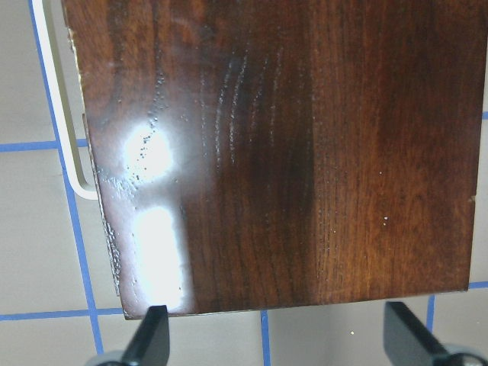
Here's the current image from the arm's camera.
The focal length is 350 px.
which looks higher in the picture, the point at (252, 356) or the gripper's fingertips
the gripper's fingertips
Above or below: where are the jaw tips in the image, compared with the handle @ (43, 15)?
below
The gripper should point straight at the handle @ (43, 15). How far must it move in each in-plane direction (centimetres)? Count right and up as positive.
(-16.3, 17.0)
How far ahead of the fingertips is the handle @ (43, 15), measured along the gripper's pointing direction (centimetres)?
11.8
